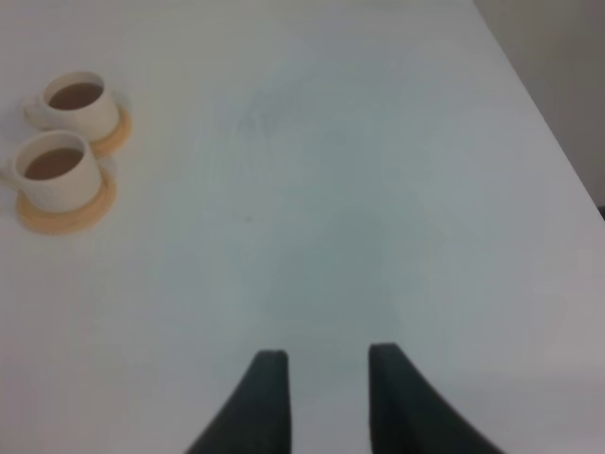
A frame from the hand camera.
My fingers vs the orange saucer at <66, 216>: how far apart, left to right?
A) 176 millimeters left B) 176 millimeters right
A
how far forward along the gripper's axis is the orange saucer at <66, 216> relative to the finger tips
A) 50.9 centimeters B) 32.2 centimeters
B
